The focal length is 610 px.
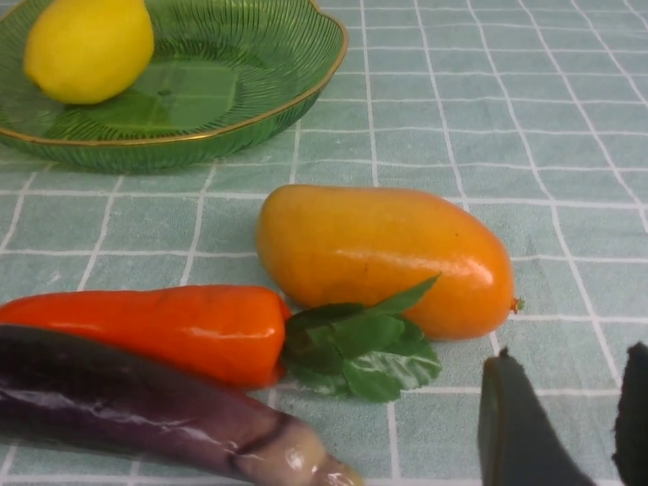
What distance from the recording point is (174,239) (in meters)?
0.323

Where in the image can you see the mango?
[382,259]

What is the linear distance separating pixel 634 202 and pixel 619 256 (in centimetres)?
5.2

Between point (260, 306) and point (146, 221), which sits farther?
point (146, 221)

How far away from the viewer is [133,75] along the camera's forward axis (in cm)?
40.3

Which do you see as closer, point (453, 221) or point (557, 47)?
point (453, 221)

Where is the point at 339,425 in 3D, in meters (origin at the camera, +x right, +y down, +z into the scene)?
(0.006, 0.073, 0.244)

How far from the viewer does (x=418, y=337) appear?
24.6 centimetres

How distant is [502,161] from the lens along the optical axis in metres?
0.381

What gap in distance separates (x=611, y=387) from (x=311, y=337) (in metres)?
0.133

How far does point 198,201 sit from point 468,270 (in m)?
0.166

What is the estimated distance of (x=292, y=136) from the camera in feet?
1.299

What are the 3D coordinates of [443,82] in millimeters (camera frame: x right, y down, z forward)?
(88, -119, 455)

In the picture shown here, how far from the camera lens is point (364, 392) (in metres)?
0.238

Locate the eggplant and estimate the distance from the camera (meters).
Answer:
(90,398), 0.210 meters

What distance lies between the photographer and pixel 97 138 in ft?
1.276

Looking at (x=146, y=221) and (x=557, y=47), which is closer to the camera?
(x=146, y=221)

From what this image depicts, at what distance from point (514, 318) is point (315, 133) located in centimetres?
18.1

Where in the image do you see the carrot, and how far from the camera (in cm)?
(145, 327), 23.9 cm

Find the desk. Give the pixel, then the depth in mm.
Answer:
(598, 135), 406 mm

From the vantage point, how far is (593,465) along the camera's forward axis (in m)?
0.234
